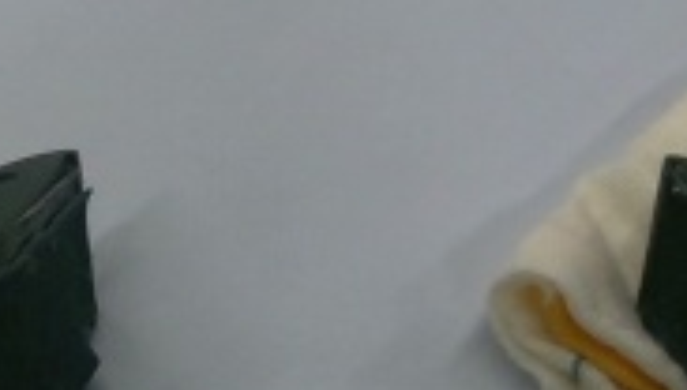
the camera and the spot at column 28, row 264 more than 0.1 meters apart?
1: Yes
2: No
2: No
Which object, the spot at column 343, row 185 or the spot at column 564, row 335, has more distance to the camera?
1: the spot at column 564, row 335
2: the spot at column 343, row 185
2: the spot at column 343, row 185
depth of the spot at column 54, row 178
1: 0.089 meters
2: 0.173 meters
1: 0.089 meters
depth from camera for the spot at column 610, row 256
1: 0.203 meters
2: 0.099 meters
2: 0.099 meters
